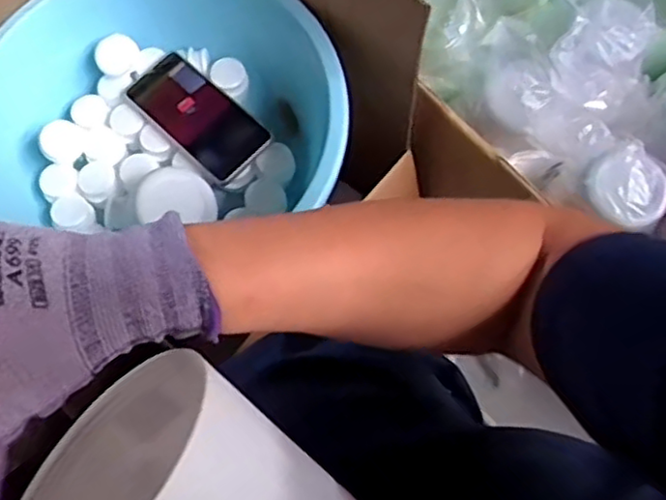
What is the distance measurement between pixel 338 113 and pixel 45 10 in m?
0.323

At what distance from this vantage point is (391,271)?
1.087 feet

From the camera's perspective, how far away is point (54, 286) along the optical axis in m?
0.282

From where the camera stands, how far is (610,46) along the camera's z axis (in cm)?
74.6

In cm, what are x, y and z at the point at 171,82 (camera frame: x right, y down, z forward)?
(-17.5, -18.2, 72.2)

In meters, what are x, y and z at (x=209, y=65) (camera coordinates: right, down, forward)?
(-0.139, -0.207, 0.746)

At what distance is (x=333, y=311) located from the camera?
33.4 cm

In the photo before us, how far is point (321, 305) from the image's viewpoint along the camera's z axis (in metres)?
0.332

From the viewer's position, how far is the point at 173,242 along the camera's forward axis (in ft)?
1.005

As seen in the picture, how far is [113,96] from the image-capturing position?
28.44 inches

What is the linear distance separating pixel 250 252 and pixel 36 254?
0.096 meters

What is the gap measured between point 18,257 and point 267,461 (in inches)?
5.50

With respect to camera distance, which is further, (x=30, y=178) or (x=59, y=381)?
(x=30, y=178)

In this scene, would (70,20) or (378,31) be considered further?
(70,20)

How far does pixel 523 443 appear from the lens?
0.473m

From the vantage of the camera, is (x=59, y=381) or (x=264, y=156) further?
(x=264, y=156)

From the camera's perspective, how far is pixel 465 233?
33.6 centimetres

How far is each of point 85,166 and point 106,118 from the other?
6.1 centimetres

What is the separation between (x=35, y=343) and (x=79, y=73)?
1.775ft

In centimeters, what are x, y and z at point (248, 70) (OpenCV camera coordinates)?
(-9.4, -20.2, 75.0)

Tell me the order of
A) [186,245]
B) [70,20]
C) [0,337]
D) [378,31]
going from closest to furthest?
[0,337], [186,245], [378,31], [70,20]

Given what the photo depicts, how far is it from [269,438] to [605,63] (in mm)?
612

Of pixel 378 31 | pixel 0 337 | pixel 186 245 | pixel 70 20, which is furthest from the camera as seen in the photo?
pixel 70 20
